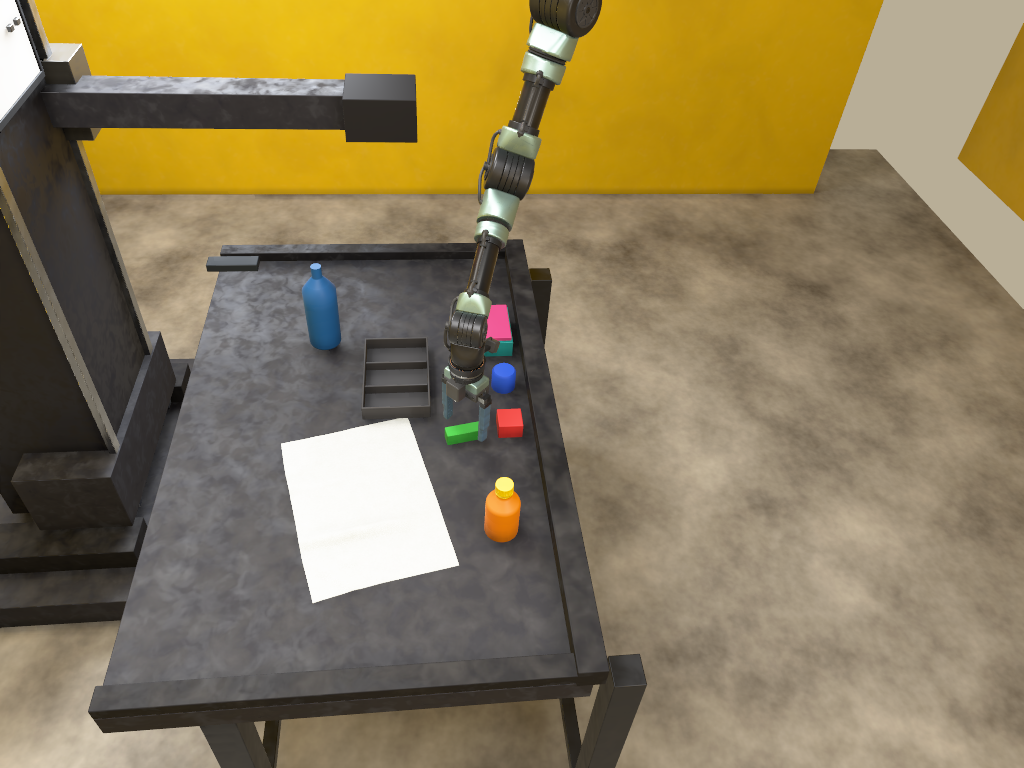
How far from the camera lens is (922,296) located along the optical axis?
10.811ft

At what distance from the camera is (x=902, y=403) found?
2807 millimetres

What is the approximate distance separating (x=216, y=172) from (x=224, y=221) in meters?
0.26

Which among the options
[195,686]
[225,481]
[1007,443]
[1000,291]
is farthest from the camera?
[1000,291]

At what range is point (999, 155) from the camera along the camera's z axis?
394.5 centimetres

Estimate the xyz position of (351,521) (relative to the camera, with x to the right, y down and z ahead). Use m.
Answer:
(-0.293, 0.251, 1.426)

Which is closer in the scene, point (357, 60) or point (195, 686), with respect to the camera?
point (195, 686)

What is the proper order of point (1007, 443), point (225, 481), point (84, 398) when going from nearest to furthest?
point (225, 481)
point (84, 398)
point (1007, 443)

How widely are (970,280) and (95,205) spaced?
3.36m

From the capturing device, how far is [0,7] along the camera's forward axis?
147.6cm

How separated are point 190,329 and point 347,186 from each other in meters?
1.09

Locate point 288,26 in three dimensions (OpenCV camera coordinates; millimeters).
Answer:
(-882, -1410, 3087)

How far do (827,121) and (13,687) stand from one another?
372.0 cm

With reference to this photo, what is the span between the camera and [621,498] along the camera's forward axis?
95.22 inches

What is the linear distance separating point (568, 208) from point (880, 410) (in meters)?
1.64

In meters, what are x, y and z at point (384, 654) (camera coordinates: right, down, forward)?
(-0.203, 0.431, 1.246)

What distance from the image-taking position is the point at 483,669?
1211 millimetres

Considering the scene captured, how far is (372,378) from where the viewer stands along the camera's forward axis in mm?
1694

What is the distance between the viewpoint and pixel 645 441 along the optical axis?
8.526 ft

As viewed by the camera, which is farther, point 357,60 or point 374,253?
point 357,60

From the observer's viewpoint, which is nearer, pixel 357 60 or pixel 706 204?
pixel 357 60

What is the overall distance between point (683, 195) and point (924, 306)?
3.915 ft

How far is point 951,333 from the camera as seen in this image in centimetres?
312.2
